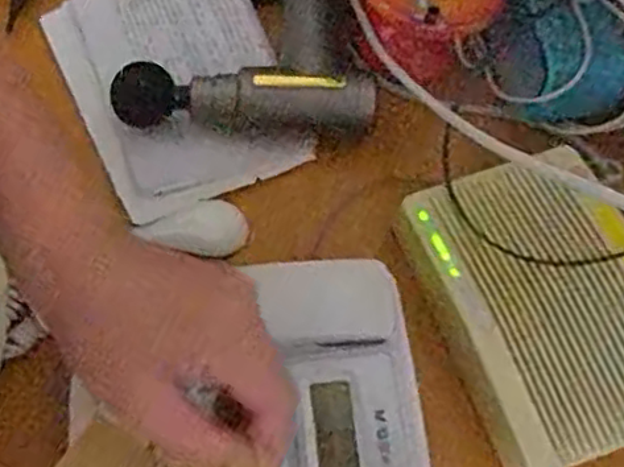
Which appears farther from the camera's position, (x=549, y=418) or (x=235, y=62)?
(x=235, y=62)

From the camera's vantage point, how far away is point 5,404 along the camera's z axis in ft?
1.596

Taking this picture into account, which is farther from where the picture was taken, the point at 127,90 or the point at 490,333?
the point at 127,90

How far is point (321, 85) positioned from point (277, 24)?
10.8cm

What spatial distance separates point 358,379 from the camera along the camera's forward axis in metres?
0.464

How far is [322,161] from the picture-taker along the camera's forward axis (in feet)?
1.862

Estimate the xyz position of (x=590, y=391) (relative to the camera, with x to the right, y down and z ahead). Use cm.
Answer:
(15.7, 8.8, 48.5)

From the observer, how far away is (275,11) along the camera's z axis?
0.610 meters

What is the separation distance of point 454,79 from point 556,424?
247mm

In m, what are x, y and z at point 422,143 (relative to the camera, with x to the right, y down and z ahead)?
(0.079, -0.067, 0.576)

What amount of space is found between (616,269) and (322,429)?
0.662 ft

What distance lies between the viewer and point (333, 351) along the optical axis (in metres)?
0.467

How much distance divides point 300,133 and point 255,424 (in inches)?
11.39

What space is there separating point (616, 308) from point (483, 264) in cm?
7.8

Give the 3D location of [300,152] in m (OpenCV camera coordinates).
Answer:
(-0.009, -0.059, 0.562)

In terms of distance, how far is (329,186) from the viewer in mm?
571

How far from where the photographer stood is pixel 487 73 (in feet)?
1.839

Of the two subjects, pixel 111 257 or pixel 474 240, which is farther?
pixel 474 240

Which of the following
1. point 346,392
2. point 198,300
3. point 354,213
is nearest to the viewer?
point 198,300

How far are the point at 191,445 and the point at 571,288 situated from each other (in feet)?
0.919

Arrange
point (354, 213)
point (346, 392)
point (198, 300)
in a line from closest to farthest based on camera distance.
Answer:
point (198, 300) → point (346, 392) → point (354, 213)

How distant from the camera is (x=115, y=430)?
356 millimetres

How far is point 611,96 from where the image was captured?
0.551 m
